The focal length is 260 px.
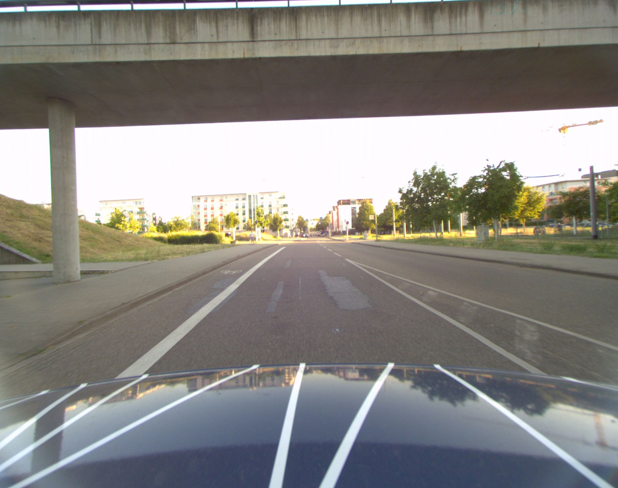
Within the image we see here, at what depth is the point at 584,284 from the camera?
24.6 ft

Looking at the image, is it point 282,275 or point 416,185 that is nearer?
point 282,275

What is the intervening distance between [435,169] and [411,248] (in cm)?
1125

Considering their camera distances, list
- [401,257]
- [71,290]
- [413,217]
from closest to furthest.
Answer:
[71,290] → [401,257] → [413,217]

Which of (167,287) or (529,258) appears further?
(529,258)

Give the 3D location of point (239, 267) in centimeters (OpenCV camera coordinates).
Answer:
(-319, 106, 1201)

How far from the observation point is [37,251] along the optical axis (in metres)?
13.7

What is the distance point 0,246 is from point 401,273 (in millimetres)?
18611

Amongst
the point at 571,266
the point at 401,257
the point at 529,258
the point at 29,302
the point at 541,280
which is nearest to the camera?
the point at 29,302

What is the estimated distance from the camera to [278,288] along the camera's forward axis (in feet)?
25.3

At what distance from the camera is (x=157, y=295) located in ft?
21.7

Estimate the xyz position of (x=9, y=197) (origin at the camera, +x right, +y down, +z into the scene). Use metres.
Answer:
(-23.30, -3.65, 19.63)

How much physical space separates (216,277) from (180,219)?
64.8m

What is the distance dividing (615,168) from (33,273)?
40417mm

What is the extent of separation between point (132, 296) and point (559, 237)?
34.4 m

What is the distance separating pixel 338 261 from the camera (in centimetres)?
1353

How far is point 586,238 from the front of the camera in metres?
23.2

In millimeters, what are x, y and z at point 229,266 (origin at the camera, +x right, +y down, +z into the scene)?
(-3756, 1064, 12327)

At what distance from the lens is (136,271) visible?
1052 centimetres

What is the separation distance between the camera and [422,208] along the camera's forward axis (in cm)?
2565

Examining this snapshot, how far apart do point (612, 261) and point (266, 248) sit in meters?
21.5

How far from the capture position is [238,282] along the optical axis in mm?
8464

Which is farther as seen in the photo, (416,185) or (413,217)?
(413,217)
